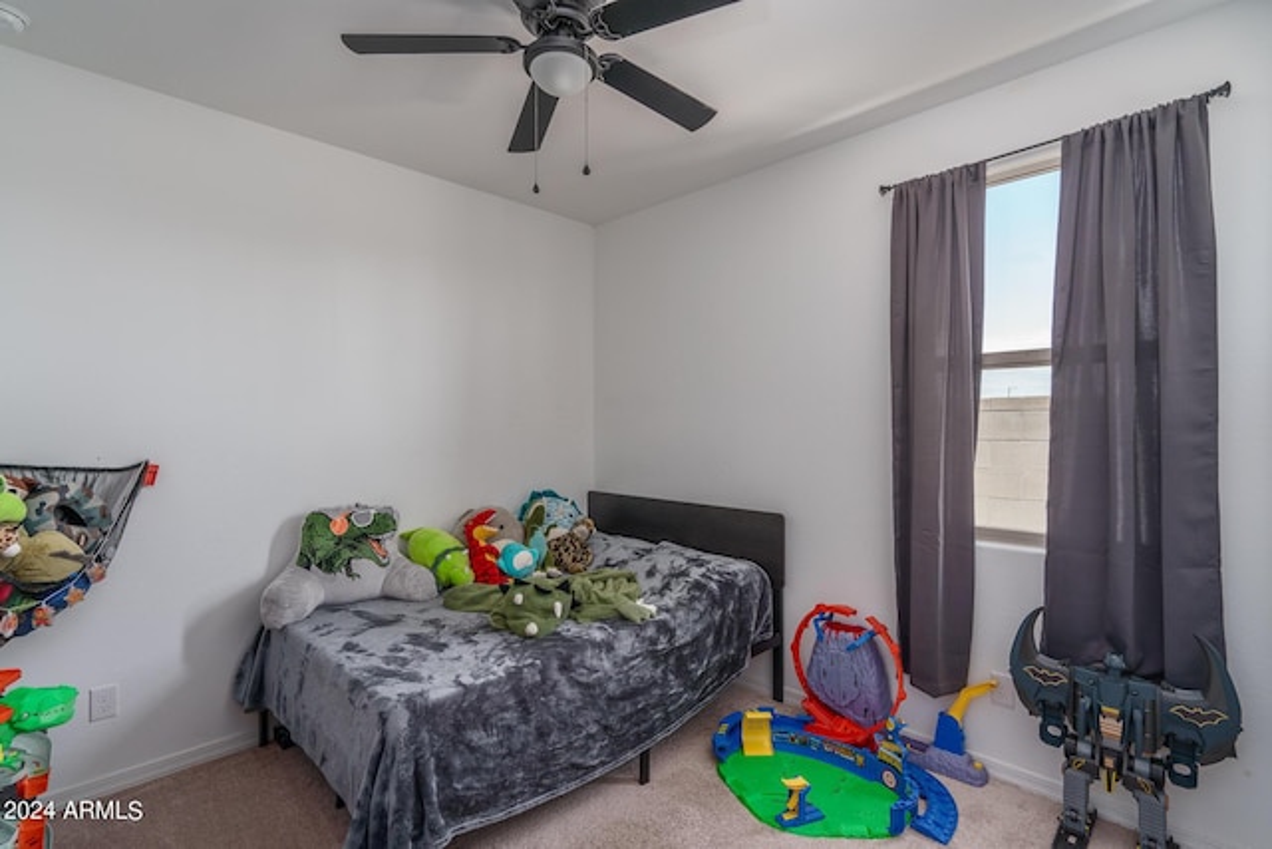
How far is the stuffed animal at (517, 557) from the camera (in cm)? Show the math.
Endpoints: (496, 561), (539, 561)
Real size ≈ 17.8 cm
Apparent size = 539 - 496 = 43 px
Focal length ≈ 590 px
Distance from the camera = focal length · real size / apparent size = 590 · 17.8 / 43 = 244.2 cm
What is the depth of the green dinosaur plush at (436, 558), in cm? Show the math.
Endpoints: (413, 528), (469, 583)
Real size ≈ 36.8 cm
Apparent size = √((469 - 413)² + (583 - 528)²) = 78 px
Distance from the camera = focal length · real size / apparent size = 590 · 36.8 / 78 = 278.4 cm
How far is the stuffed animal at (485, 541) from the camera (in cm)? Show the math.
Endpoints: (478, 510), (490, 585)
Real size ≈ 36.6 cm
Apparent size = √((490 - 478)² + (585 - 510)²) = 76 px
Distance from the camera = focal length · real size / apparent size = 590 · 36.6 / 76 = 284.1 cm
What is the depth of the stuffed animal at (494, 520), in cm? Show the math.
Endpoints: (453, 525), (523, 527)
Real size ≈ 37.1 cm
Apparent size = √((523 - 453)² + (527 - 525)²) = 70 px
Distance from the camera = focal length · real size / apparent size = 590 · 37.1 / 70 = 312.7 cm
